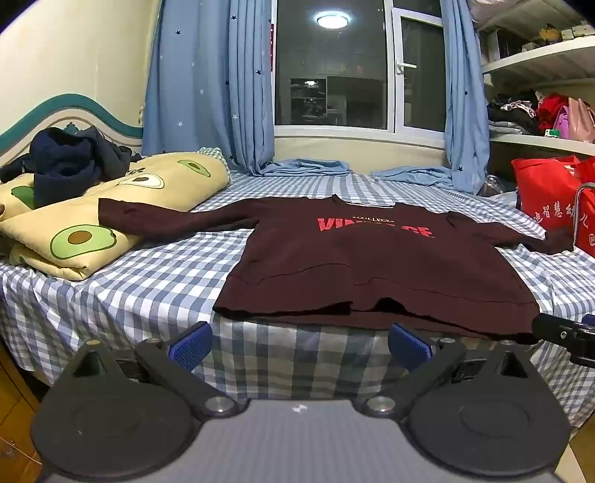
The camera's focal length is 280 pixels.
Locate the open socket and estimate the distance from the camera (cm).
open socket not found
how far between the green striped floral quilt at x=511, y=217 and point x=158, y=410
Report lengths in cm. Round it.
no green striped floral quilt in view
Give the pixel coordinates of the blue checked sheet.
x=149, y=275
